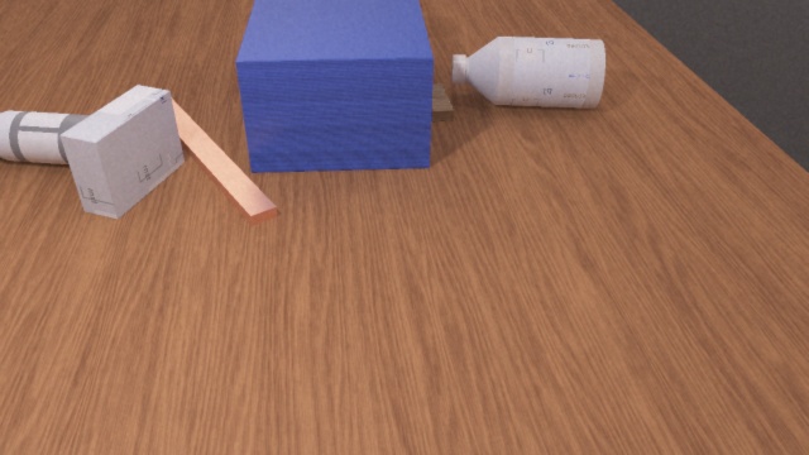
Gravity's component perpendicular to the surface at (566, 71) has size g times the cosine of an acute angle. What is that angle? 63 deg
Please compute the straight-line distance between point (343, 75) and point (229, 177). 13.3 cm
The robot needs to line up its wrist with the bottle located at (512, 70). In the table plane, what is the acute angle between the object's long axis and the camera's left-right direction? 3 deg
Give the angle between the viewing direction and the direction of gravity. 53 deg
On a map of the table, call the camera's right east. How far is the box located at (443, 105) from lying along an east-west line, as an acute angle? 81 deg
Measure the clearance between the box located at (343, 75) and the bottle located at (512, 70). 3.5 cm
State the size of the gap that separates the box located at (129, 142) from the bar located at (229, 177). 0.9 cm
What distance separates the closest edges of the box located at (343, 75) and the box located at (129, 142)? 6.3 cm
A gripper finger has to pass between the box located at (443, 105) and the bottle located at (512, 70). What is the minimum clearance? 1.1 cm
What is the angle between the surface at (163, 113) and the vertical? 0 deg
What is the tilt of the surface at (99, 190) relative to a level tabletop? 90 deg
